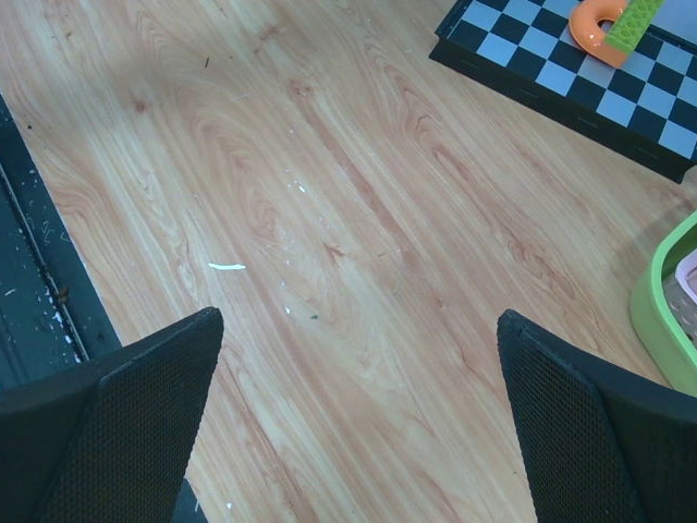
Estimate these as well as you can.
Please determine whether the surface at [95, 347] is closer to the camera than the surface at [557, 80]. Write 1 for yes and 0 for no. 1
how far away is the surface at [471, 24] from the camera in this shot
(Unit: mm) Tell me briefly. Somewhere near 511mm.
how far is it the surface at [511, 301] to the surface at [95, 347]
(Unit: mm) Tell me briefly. roughly 378mm
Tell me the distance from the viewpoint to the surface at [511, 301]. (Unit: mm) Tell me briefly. About 439mm from the camera.
